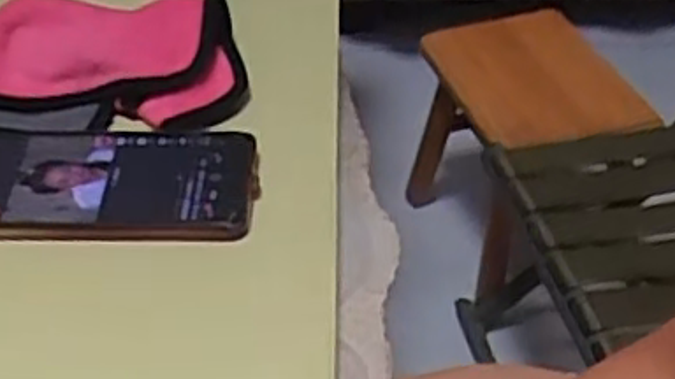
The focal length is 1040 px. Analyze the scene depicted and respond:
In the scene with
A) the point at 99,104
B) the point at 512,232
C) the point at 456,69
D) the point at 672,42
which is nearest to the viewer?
the point at 99,104

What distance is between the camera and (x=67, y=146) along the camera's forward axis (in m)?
0.585

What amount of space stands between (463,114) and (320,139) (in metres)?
0.641

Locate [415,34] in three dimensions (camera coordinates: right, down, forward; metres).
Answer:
(0.125, -0.249, 1.656)

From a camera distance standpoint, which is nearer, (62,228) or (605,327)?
(62,228)

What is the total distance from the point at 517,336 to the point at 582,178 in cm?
26.0

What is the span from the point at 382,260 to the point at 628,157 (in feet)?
1.618

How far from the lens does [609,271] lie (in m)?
0.856

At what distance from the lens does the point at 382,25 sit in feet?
5.181

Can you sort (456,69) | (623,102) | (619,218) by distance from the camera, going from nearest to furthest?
1. (619,218)
2. (456,69)
3. (623,102)

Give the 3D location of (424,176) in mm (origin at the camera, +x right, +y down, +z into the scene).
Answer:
(107, -16, 1283)

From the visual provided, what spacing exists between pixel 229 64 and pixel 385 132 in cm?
81.1

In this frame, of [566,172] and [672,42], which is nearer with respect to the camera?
[566,172]

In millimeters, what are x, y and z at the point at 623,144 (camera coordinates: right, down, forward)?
(273, -43, 997)

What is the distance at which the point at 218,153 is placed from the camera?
581 mm

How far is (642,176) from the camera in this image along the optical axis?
3.204ft

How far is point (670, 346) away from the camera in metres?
0.396

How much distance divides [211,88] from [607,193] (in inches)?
18.31

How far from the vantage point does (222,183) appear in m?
0.563

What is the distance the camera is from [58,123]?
2.001ft

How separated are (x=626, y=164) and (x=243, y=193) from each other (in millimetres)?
531

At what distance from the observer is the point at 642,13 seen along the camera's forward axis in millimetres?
1667

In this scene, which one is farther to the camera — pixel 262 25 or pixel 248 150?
pixel 262 25
